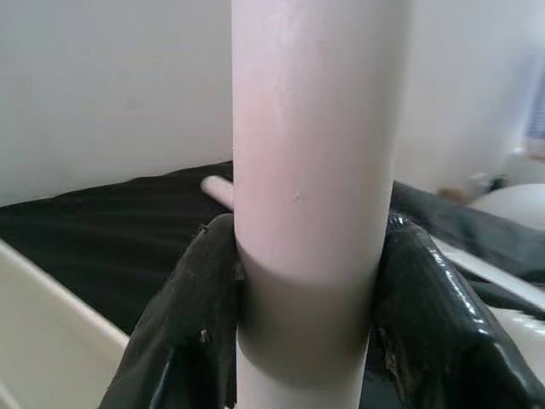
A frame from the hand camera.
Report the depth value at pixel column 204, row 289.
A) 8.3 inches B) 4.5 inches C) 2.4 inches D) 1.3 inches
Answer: C) 2.4 inches
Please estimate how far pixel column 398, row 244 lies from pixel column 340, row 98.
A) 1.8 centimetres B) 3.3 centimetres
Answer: B) 3.3 centimetres
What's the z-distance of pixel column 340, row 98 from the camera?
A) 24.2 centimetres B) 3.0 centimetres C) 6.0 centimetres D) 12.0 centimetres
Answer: C) 6.0 centimetres
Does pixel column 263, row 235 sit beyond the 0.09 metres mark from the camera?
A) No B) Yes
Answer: A) No
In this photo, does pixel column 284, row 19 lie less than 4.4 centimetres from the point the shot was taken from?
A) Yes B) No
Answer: B) No
